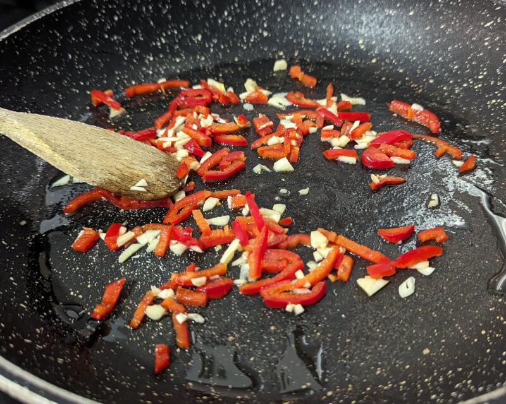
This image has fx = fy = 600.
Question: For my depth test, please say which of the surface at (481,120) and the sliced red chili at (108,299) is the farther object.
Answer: surface at (481,120)

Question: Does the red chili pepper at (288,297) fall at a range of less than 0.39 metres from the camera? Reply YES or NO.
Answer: YES

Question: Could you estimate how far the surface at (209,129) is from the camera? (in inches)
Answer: 14.2

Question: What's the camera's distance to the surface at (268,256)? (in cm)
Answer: 29.3

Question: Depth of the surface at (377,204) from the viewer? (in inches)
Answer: 12.5

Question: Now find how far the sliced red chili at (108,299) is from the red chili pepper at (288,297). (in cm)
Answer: 8.5

